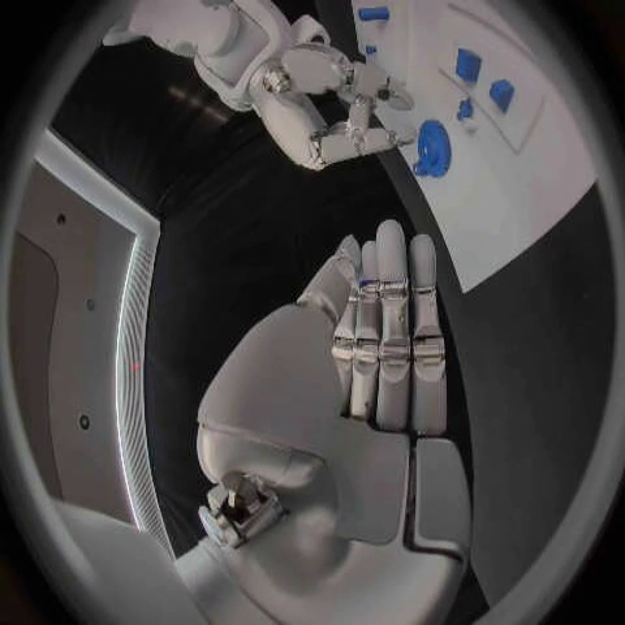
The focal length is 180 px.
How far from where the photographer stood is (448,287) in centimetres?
26.3

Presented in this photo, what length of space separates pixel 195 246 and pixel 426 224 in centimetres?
141.3

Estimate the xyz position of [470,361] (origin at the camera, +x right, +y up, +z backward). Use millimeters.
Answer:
(262, -68, -224)

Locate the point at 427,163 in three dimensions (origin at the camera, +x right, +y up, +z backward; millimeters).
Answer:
(149, 159, -174)

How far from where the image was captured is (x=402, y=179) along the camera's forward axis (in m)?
0.321

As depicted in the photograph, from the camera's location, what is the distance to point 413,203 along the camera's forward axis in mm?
317

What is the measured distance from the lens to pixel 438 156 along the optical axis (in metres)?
0.152

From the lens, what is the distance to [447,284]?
265 mm

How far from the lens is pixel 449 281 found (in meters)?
0.254

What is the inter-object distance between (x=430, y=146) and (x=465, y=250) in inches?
4.60

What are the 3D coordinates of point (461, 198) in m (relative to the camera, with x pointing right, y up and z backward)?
(0.176, 0.110, -0.152)

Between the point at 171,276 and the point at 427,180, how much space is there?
1616 millimetres

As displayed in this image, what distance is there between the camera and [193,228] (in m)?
1.158

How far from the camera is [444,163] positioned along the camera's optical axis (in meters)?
0.150

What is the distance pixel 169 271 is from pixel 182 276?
0.220 meters

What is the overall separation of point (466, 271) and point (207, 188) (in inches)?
65.90

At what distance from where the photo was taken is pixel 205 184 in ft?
3.883
